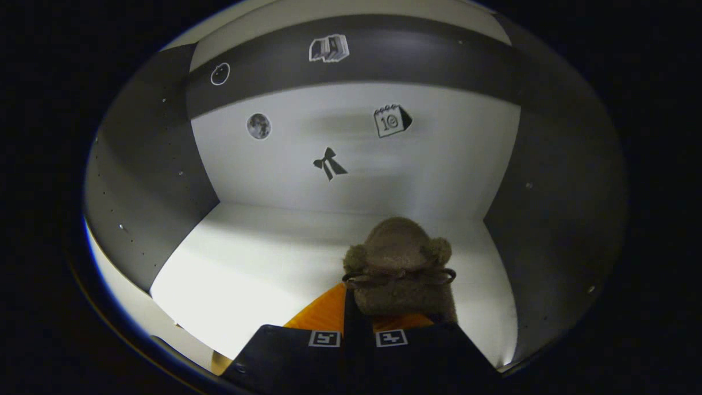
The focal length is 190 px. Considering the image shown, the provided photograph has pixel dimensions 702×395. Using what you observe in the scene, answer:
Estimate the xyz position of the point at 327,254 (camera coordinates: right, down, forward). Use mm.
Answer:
(-29, 80, 216)

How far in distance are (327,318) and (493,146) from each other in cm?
27.1

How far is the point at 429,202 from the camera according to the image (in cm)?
24.9

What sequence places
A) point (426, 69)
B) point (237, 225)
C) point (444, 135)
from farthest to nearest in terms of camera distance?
point (237, 225) > point (444, 135) > point (426, 69)

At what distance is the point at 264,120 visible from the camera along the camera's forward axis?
205 mm

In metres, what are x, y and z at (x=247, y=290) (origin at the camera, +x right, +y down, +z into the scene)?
(-0.121, 0.122, 0.160)

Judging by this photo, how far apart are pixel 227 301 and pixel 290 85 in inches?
11.85

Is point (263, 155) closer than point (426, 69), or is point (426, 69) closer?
point (426, 69)

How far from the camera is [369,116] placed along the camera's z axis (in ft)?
0.625

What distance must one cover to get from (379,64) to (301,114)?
0.116 m

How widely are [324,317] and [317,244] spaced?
15.4 cm

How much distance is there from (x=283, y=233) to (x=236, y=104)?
0.229 metres

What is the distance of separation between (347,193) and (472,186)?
0.185m

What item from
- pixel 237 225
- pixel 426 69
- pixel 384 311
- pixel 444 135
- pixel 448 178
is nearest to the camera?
pixel 384 311

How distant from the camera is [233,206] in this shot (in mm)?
306

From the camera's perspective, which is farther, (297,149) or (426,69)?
(297,149)

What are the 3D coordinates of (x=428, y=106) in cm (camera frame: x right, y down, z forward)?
(8.8, -11.9, 17.0)

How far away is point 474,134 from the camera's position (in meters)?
0.175

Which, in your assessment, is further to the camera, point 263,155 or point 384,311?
point 263,155

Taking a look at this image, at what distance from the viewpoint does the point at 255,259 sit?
8.00 inches

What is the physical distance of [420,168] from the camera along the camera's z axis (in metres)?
0.220

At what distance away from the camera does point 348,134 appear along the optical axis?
8.16 inches

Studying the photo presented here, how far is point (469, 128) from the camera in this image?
0.174m
